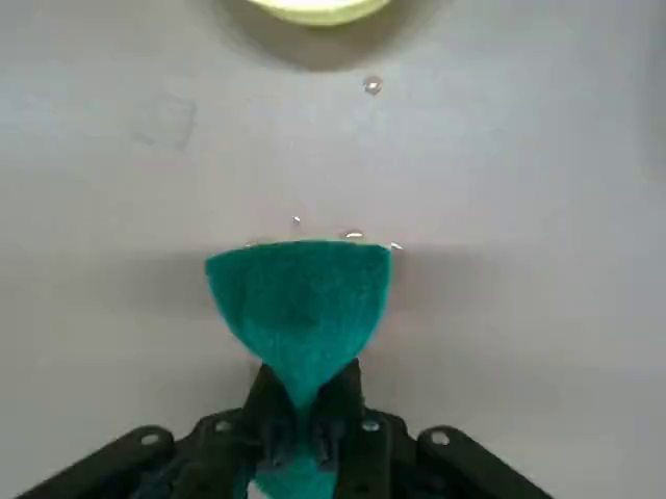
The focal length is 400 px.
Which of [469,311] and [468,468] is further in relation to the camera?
[469,311]

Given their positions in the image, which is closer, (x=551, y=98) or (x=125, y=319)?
(x=551, y=98)

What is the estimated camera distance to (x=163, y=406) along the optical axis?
0.700ft

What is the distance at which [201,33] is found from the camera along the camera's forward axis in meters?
0.186

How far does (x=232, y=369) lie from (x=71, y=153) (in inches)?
5.30

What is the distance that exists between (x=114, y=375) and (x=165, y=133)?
5.10 inches

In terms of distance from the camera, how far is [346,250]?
14.2 cm

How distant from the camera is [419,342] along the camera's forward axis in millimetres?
201

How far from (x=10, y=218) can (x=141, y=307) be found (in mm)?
80

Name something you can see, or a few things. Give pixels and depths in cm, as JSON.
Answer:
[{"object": "sponge", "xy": [300, 308], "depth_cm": 13.3}]

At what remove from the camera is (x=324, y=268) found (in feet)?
0.450

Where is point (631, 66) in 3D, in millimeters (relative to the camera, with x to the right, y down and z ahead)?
(132, -84, 178)

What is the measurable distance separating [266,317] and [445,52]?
5.61 inches

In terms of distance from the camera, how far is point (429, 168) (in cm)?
18.9

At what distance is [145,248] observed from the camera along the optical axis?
20.2 centimetres

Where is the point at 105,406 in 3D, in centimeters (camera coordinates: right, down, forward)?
(-12.4, 8.3, 21.5)

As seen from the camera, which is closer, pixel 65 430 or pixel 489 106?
pixel 489 106

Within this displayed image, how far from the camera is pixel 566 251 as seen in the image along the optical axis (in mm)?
191
